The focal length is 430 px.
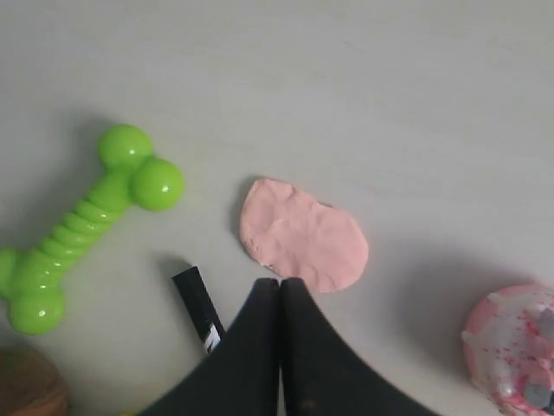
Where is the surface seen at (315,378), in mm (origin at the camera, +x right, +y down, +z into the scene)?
(7, 31, 70)

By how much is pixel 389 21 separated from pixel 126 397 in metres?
0.28

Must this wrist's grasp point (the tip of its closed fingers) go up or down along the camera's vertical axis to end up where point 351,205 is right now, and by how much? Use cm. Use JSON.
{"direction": "up", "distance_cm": 2.5}

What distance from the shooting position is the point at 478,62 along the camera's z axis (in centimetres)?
25.5

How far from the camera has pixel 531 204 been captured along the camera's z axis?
0.24 meters

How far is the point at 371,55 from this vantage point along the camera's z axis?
0.26 metres

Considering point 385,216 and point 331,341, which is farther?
point 385,216

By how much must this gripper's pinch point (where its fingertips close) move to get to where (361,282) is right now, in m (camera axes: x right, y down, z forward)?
(0.049, 0.020, 0.131)

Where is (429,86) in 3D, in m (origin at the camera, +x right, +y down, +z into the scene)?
(0.092, -0.063, 0.257)

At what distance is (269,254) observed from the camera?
0.25 metres

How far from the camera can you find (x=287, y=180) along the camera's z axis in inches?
10.29

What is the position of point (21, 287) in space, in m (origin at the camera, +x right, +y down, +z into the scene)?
(-0.146, 0.055, 0.247)

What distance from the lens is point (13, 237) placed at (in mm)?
280

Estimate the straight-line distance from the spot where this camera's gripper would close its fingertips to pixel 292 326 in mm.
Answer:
32

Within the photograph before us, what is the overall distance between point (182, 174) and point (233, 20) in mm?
105

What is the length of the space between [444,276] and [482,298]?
0.02 m

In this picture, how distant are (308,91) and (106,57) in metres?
0.14

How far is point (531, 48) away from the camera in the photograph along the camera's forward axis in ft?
0.83

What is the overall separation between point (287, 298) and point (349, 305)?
0.530ft

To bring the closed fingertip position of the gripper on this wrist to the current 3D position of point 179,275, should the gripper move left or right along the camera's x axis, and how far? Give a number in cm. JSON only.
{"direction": "left", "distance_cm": 5.8}

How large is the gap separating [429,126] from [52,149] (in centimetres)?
23.9

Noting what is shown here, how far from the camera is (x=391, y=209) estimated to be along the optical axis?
25.3cm

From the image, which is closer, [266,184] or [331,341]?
[331,341]

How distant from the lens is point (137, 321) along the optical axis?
0.27m
